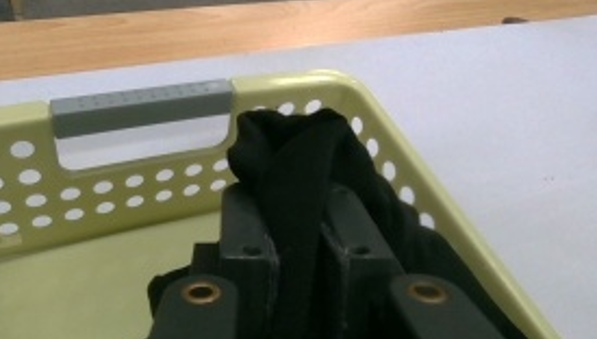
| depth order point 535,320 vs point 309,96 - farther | point 309,96 |
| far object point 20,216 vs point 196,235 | point 196,235 |
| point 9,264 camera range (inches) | 8.2 |
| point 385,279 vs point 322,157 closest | point 385,279 |
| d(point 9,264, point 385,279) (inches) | 8.0 |
